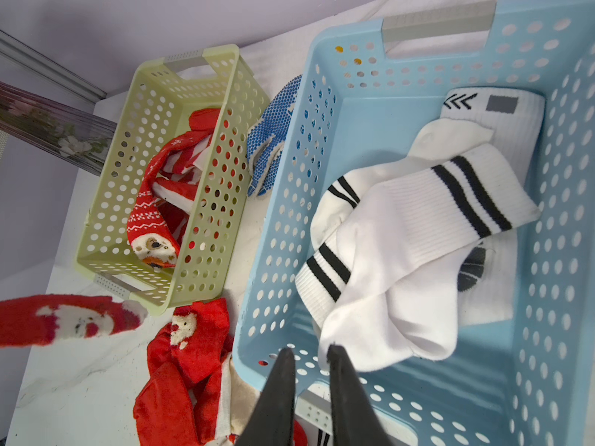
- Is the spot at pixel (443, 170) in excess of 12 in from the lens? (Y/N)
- N
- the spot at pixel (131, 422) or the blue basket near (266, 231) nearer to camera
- The blue basket near (266, 231) is closer.
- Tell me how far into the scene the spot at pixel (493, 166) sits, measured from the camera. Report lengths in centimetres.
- 19.4 cm.
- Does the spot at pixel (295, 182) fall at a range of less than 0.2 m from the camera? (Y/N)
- N
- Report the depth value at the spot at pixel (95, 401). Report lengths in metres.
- I'd say 0.410 m.
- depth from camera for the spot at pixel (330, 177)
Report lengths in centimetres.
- 28.9 cm from the camera.
